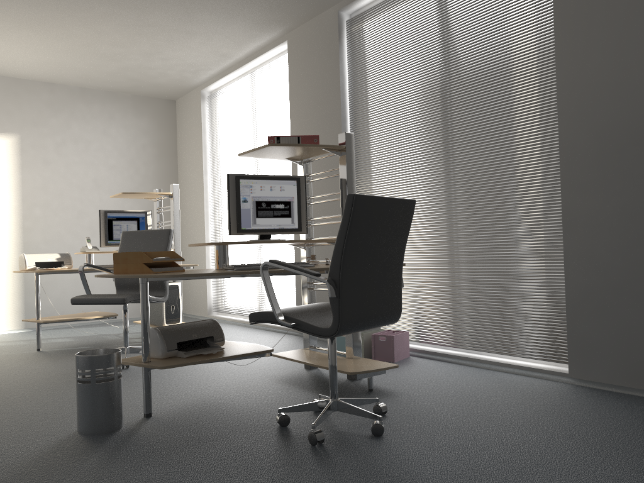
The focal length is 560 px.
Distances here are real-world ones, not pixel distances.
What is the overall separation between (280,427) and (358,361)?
3.01 feet

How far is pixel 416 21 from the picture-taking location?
427cm

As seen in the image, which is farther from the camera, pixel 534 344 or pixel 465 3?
pixel 465 3

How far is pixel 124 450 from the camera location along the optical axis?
2368 mm

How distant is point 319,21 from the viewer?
16.8 feet

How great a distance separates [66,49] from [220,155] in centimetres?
211

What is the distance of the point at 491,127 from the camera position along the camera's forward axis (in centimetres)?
375

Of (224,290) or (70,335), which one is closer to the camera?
(70,335)

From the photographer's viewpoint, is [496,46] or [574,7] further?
[496,46]

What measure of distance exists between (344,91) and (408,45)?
0.78 metres

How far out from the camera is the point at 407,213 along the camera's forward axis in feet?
8.44

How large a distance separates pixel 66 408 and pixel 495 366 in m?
2.61

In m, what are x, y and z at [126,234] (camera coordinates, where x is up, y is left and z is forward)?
(0.06, 1.66, 4.71)

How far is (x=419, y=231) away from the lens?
428cm

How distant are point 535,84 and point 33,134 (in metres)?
5.77

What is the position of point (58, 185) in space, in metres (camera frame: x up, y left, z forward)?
(0.68, 3.23, 6.82)

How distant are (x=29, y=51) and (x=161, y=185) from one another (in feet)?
7.74

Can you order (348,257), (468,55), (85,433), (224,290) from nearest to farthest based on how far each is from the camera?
(348,257) → (85,433) → (468,55) → (224,290)

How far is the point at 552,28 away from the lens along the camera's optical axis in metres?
3.38

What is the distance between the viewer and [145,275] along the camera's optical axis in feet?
8.91

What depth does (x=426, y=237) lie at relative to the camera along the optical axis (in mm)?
4215

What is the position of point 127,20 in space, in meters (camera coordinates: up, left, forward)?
(2.02, 1.78, 5.10)

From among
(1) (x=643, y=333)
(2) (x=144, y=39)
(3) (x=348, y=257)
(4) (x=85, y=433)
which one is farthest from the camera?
(2) (x=144, y=39)
